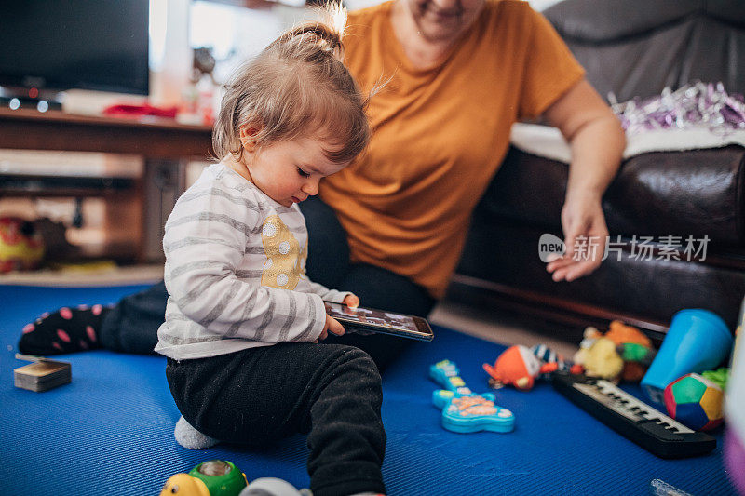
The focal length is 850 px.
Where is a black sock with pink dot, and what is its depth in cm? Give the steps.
Location: (63, 331)
Edges: (18, 344), (110, 309)
Apparent size = √((110 - 18)² + (344 - 309)²) = 98 px
Real size ≈ 19.9 cm
Depth = focal length · real size / apparent size = 850 · 19.9 / 98 = 172.6 cm
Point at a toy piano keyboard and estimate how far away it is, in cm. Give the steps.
Location: (633, 418)
Edges: (553, 377), (704, 453)
Apparent size = √((704 - 553)² + (453 - 377)²) = 169 px
Real size ≈ 30.7 cm
Depth = focal length · real size / apparent size = 850 · 30.7 / 169 = 154.4 cm
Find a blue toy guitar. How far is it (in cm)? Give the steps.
Location: (467, 404)
Edges: (429, 375), (507, 432)
Apparent size = √((507 - 429)² + (432 - 375)²) = 97 px
Real size ≈ 17.4 cm
Depth = focal length · real size / apparent size = 850 · 17.4 / 97 = 152.5 cm
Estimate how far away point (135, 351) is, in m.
1.728
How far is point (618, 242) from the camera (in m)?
1.935
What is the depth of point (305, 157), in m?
1.294
